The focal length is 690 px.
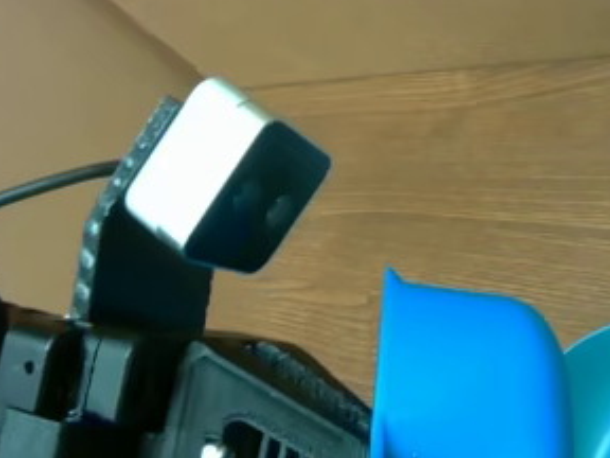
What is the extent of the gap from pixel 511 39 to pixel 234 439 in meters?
0.55

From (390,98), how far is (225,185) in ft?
2.02

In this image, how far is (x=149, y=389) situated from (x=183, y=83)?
0.94 m

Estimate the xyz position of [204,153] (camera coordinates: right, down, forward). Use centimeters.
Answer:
(-2.4, -1.8, 17.5)

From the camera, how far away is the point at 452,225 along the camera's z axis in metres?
0.62

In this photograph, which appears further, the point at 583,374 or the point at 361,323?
the point at 361,323

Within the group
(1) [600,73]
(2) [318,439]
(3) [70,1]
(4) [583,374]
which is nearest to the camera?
(2) [318,439]

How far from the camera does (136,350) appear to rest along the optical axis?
0.512 ft

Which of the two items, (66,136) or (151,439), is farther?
(66,136)

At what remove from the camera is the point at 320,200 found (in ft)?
2.52

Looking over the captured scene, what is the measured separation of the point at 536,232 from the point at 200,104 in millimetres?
439

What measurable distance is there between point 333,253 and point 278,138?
21.28 inches

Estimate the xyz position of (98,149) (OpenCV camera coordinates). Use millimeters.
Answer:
(-278, -107, 1001)

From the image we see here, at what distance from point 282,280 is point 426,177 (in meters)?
0.20

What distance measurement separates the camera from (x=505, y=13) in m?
0.59

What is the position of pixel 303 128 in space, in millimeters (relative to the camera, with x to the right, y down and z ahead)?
(2, -120, 848)

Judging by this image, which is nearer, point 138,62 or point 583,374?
point 583,374

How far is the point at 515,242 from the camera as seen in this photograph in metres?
0.57

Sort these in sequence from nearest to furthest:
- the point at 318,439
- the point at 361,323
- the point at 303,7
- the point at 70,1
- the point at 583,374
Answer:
1. the point at 318,439
2. the point at 583,374
3. the point at 361,323
4. the point at 303,7
5. the point at 70,1

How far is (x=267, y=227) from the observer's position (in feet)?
0.64

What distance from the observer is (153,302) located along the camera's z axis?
20.0cm

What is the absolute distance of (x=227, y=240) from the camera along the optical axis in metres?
0.19

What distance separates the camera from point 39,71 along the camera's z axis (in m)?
0.95
